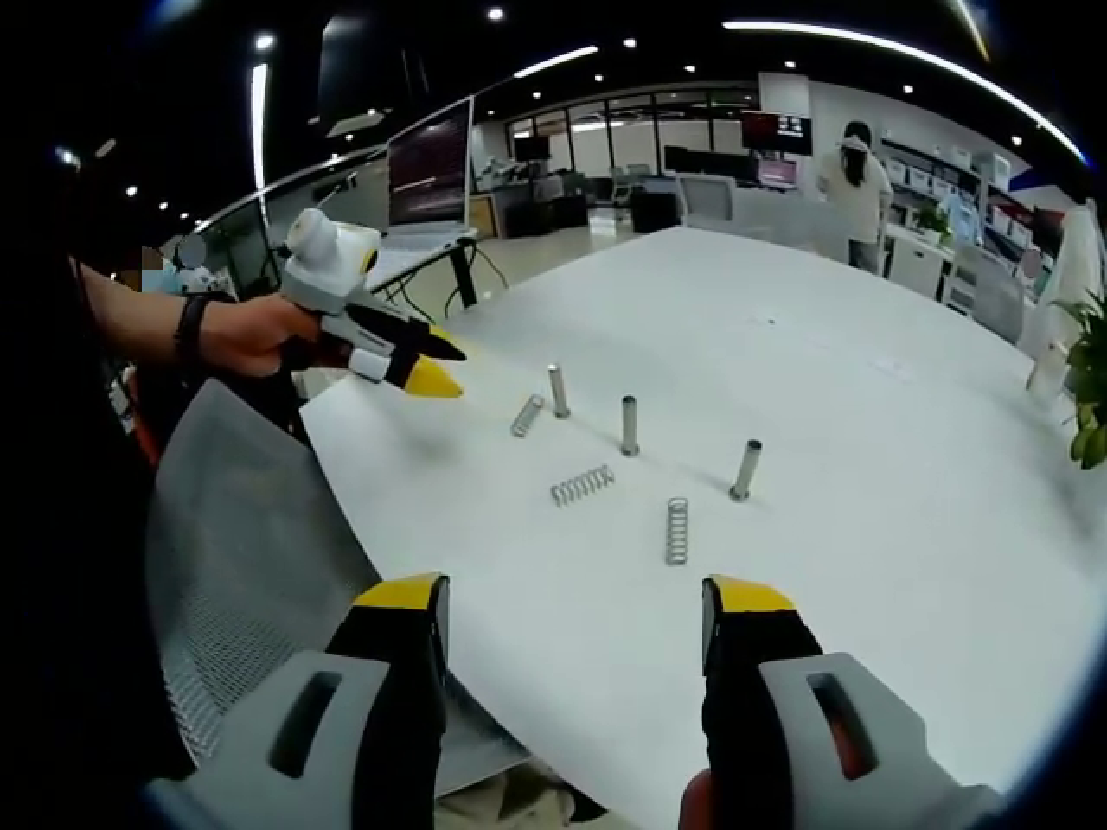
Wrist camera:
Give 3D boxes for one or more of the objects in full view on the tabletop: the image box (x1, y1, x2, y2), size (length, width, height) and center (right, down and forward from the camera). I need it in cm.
- metal pin: [730, 439, 763, 501]; [1.3, 0.8, 5.7]; [14.4, 4.6, 24.6] cm

